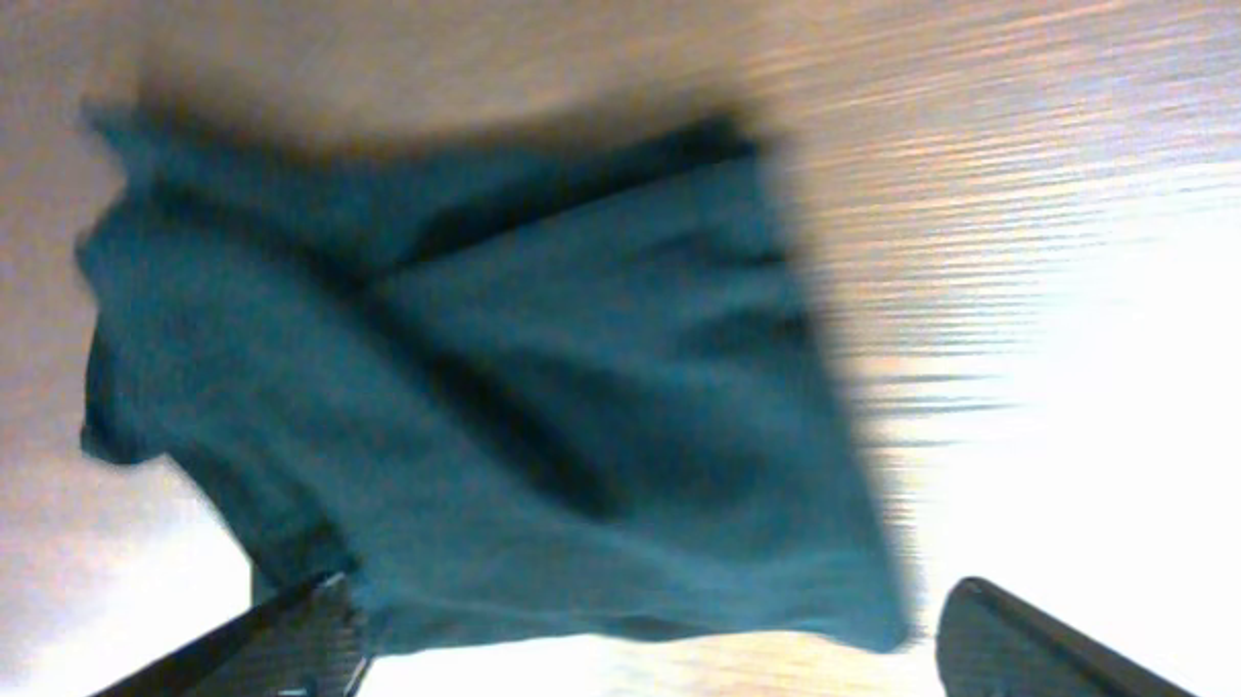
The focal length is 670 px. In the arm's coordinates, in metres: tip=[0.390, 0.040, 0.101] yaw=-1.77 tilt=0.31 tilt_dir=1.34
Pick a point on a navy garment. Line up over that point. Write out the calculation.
Navy garment: pixel (461, 354)
Spot straight below the gripper: (767, 344)
Offset right in the picture ≈ -0.096 m
Offset up in the picture ≈ -0.013 m
Picture right, in the arm's axes = (cos(yaw), sin(yaw)) = (cos(-1.77), sin(-1.77)) = (-0.198, -0.980)
Picture up, in the arm's axes = (-sin(yaw), cos(yaw)) = (0.980, -0.198)
Move = offset right × picture right + offset up × picture up = -0.096 × (-0.198, -0.980) + (-0.013) × (0.980, -0.198) = (0.006, 0.097) m
Target = tip + move = (0.390, 0.040) + (0.006, 0.097) = (0.396, 0.137) m
Length of the move = √(0.006² + 0.097²) = 0.097 m
Already lined up (within 0.02 m)? 0.097 ≥ 0.02, so no
